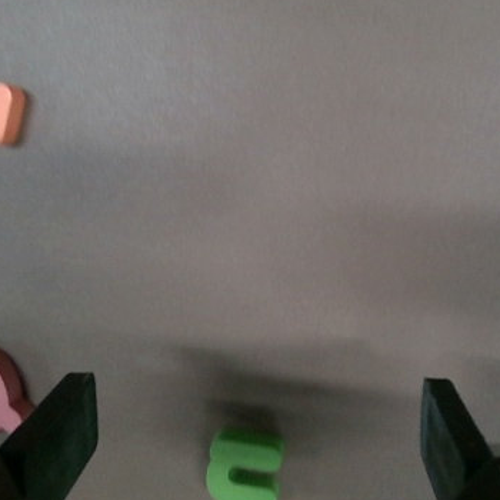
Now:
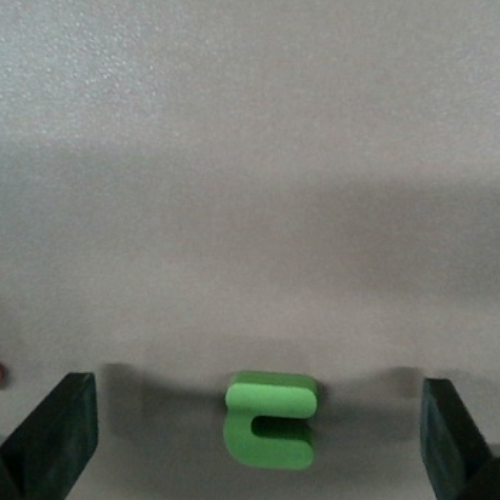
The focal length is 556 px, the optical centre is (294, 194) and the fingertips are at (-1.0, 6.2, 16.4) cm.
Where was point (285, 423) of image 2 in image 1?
[256, 474]
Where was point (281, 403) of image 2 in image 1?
[254, 458]
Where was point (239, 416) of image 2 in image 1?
[219, 465]
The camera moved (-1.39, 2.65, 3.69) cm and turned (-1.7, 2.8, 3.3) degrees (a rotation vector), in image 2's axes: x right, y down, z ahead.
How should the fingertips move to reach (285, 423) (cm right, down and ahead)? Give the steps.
Same point in image 1: (256, 474)
Lens distortion: small
Without the rotation = (256, 474) rotated by (1.7, -2.8, -3.3) degrees = (245, 457)
Disparity in x = 245 − 285 = -40 px
Pixels from centre = 245 − 294 = -49 px
Depth = (focal length × move right − pixels from centre × move ahead) ÷ disparity = (556 × (-1.39) − (-49) × 3.69) ÷ (-40) = (-772.84 − (-180.81)) ÷ (-40) = -592.03 ÷ (-40) = 14.8 cm
Right of the camera = (x − centre x) × depth ÷ focal length = (285 − 294) × 14.8 ÷ 556 = -0.2 cm
Down from the camera = (y − centre y) × depth ÷ focal length = (423 − 194) × 14.8 ÷ 556 = 6.1 cm
Offset = (right, down, depth) − fingertips = (-0.2, 6.1, 14.8) − (-1.0, 6.2, 16.4) = (0.8, -0.1, -1.6) cm
Would closing now pinch that exact spot? yes
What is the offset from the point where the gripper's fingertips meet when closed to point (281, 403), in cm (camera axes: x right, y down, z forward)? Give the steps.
Same point in image 1: (254, 458)
Lens distortion: small
Without the rotation = (254, 458) rotated by (1.7, -2.8, -3.3) degrees = (242, 442)
Disparity in x = 242 − 281 = -39 px
Pixels from centre = 242 − 294 = -52 px
Depth = (focal length × move right − pixels from centre × move ahead) ÷ disparity = (556 × (-1.39) − (-52) × 3.69) ÷ (-39) = (-772.84 − (-191.88)) ÷ (-39) = -580.96 ÷ (-39) = 14.9 cm
Right of the camera = (x − centre x) × depth ÷ focal length = (281 − 294) × 14.9 ÷ 556 = -0.3 cm
Down from the camera = (y − centre y) × depth ÷ focal length = (403 − 194) × 14.9 ÷ 556 = 5.6 cm
Offset = (right, down, depth) − fingertips = (-0.3, 5.6, 14.9) − (-1.0, 6.2, 16.4) = (0.7, -0.6, -1.5) cm
Would closing now pinch that exact spot? yes
